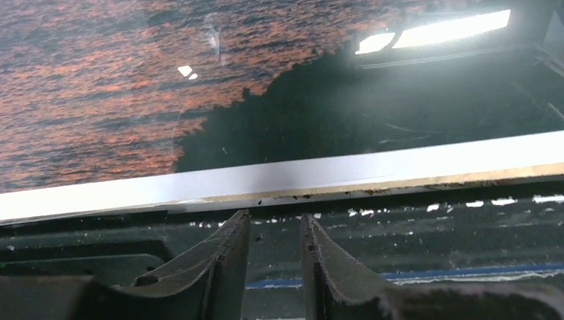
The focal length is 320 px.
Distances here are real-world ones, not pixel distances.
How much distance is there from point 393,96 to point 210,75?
6.5 centimetres

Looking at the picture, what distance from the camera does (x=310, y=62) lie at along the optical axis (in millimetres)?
106

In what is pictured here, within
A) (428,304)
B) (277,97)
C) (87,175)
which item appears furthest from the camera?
(87,175)

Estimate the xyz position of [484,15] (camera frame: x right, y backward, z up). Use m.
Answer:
(0.062, -0.095, 0.044)

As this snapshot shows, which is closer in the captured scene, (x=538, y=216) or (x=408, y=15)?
(x=408, y=15)

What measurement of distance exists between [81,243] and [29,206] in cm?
4.1

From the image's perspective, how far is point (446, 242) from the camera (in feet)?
0.570

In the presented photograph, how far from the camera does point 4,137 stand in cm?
13.1

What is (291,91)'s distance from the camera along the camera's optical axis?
0.113 m

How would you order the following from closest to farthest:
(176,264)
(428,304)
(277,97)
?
(428,304) → (176,264) → (277,97)

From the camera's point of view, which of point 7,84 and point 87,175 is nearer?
point 7,84

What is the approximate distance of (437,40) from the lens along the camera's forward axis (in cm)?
10.1

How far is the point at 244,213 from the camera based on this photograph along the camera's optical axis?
5.48 inches

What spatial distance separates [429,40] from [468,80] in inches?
0.87

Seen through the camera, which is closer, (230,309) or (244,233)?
(230,309)

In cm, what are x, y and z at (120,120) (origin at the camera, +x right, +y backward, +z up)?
(-6.2, -12.4, 1.5)

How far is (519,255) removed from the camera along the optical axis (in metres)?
0.179

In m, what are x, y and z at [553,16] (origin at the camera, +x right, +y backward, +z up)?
(0.083, -0.095, 0.044)

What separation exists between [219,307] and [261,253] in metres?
0.109

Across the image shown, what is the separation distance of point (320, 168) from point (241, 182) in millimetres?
35

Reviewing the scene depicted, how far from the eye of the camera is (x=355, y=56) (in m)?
0.104

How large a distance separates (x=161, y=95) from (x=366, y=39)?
7.3 centimetres

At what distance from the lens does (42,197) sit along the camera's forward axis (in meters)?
0.154
